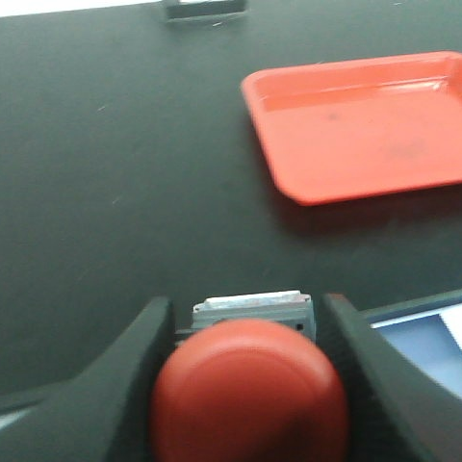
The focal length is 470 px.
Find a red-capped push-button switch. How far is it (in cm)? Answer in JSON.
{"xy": [250, 390], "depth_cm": 8.9}
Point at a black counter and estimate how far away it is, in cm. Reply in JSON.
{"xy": [96, 192], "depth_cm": 52.7}
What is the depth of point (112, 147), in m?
0.588
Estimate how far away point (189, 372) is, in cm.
9.2
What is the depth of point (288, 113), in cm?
63.4
